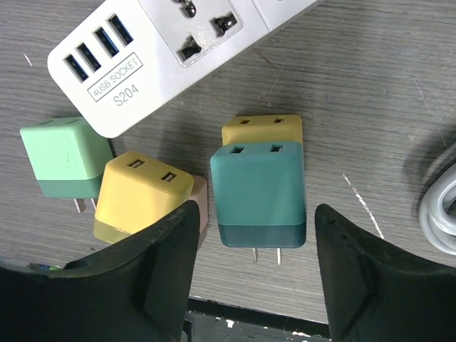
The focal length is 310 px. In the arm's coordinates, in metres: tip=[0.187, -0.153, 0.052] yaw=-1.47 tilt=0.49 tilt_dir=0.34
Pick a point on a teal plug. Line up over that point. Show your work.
Teal plug: pixel (258, 189)
Spot straight below the gripper: (255, 209)
Error right in the image ≈ 0.004 m
Error up in the image ≈ 0.016 m
Image right, in the arm's axes = (cos(yaw), sin(yaw)) = (cos(-1.47), sin(-1.47)) = (0.101, -0.995)
Image up, in the arm's axes = (-sin(yaw), cos(yaw)) = (0.995, 0.101)
Move = error right × image right + error up × image up = 0.004 × (0.101, -0.995) + 0.016 × (0.995, 0.101) = (0.016, -0.002) m
Target = tip + move = (0.187, -0.153) + (0.016, -0.002) = (0.203, -0.155) m
Length of the move = √(0.016² + (-0.002)²) = 0.016 m
Lined up before the move (within 0.02 m)? 0.016 < 0.02, so yes
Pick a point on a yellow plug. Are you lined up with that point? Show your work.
Yellow plug: pixel (261, 129)
Spot straight below the gripper: (255, 209)
Error right in the image ≈ 0.002 m
Error up in the image ≈ 0.035 m
Image right, in the arm's axes = (cos(yaw), sin(yaw)) = (cos(-1.47), sin(-1.47)) = (0.101, -0.995)
Image up, in the arm's axes = (-sin(yaw), cos(yaw)) = (0.995, 0.101)
Move = error right × image right + error up × image up = 0.002 × (0.101, -0.995) + 0.035 × (0.995, 0.101) = (0.035, 0.002) m
Target = tip + move = (0.187, -0.153) + (0.035, 0.002) = (0.222, -0.151) m
Length of the move = √(0.035² + 0.002²) = 0.035 m
Lined up (within 0.02 m)? 0.035 ≥ 0.02, so no
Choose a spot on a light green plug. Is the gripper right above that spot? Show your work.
Light green plug: pixel (64, 153)
Spot straight below the gripper: (255, 209)
Error right in the image ≈ -0.112 m
Error up in the image ≈ 0.017 m
Image right, in the arm's axes = (cos(yaw), sin(yaw)) = (cos(-1.47), sin(-1.47)) = (0.101, -0.995)
Image up, in the arm's axes = (-sin(yaw), cos(yaw)) = (0.995, 0.101)
Move = error right × image right + error up × image up = -0.112 × (0.101, -0.995) + 0.017 × (0.995, 0.101) = (0.006, 0.113) m
Target = tip + move = (0.187, -0.153) + (0.006, 0.113) = (0.193, -0.040) m
Length of the move = √(0.006² + 0.113²) = 0.113 m
Lined up (within 0.02 m)? 0.113 ≥ 0.02, so no
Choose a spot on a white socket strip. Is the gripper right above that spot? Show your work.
White socket strip: pixel (165, 50)
Spot straight below the gripper: (255, 209)
Error right in the image ≈ -0.041 m
Error up in the image ≈ 0.071 m
Image right, in the arm's axes = (cos(yaw), sin(yaw)) = (cos(-1.47), sin(-1.47)) = (0.101, -0.995)
Image up, in the arm's axes = (-sin(yaw), cos(yaw)) = (0.995, 0.101)
Move = error right × image right + error up × image up = -0.041 × (0.101, -0.995) + 0.071 × (0.995, 0.101) = (0.067, 0.048) m
Target = tip + move = (0.187, -0.153) + (0.067, 0.048) = (0.254, -0.105) m
Length of the move = √(0.067² + 0.048²) = 0.082 m
Lined up (within 0.02 m)? 0.082 ≥ 0.02, so no
